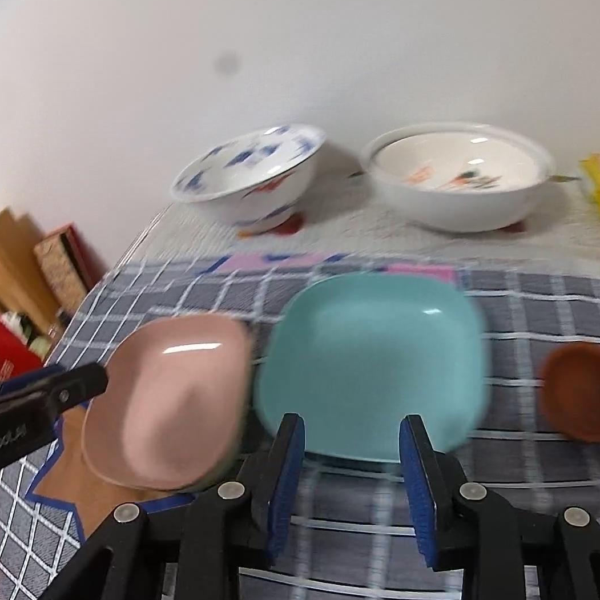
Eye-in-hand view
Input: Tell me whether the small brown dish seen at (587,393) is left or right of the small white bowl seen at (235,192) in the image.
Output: right
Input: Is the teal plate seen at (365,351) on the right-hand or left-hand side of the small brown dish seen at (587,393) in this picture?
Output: left
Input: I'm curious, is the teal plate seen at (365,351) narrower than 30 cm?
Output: Yes.
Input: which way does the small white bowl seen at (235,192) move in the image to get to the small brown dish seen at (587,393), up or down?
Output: down
